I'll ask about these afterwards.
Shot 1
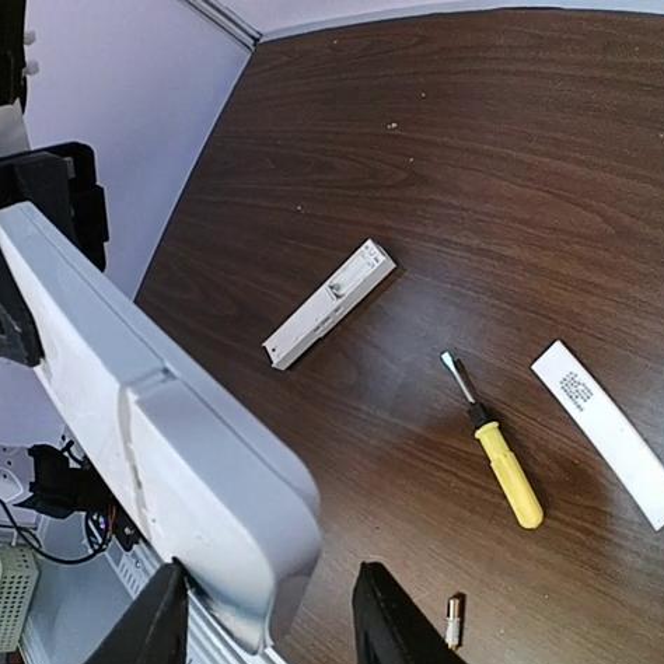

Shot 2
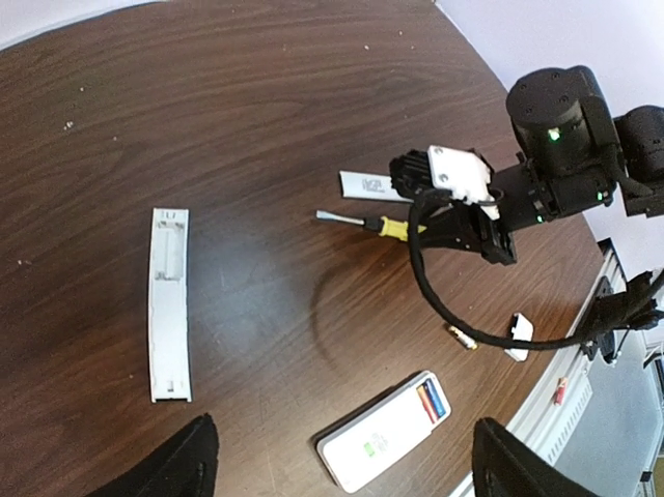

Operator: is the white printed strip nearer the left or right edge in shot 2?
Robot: Left.
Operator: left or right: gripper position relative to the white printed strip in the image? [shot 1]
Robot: Left.
